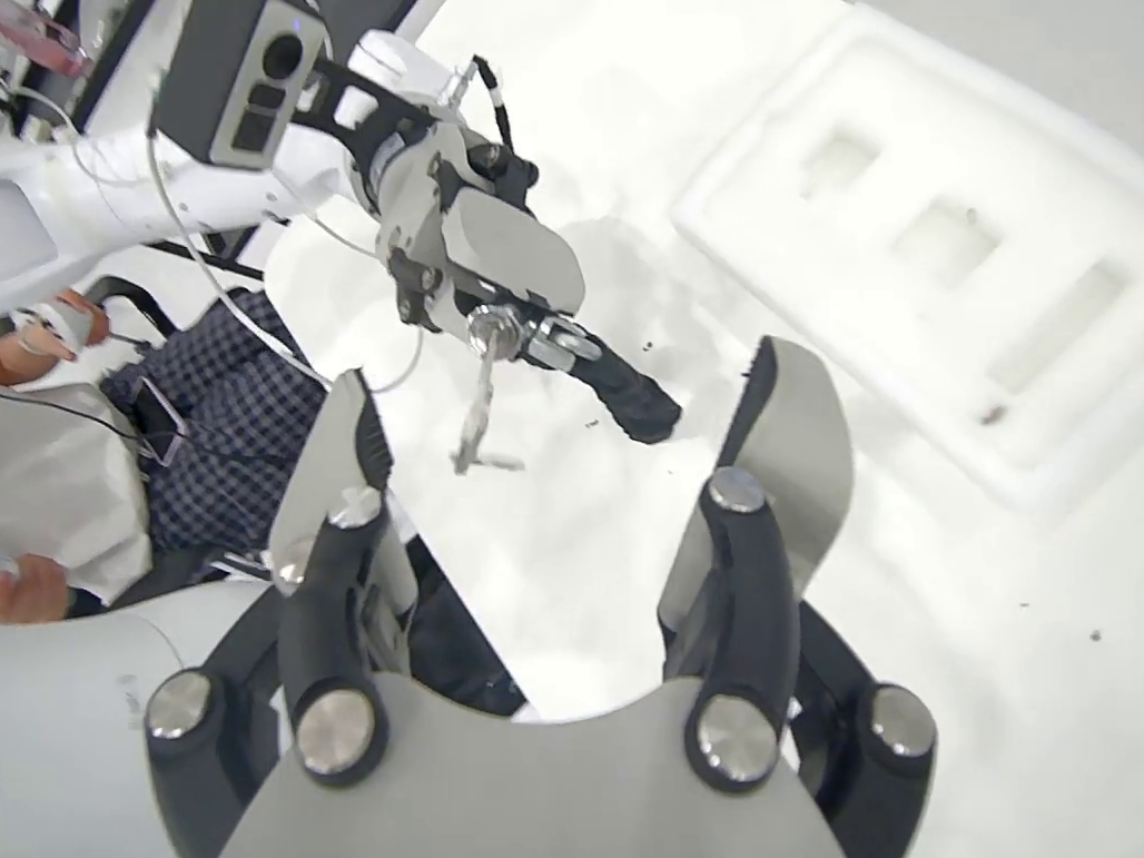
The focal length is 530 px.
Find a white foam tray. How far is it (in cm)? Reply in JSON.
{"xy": [970, 248], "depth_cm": 33.3}
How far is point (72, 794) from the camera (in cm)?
27.1
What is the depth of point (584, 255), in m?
0.486
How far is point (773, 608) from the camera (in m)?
0.070
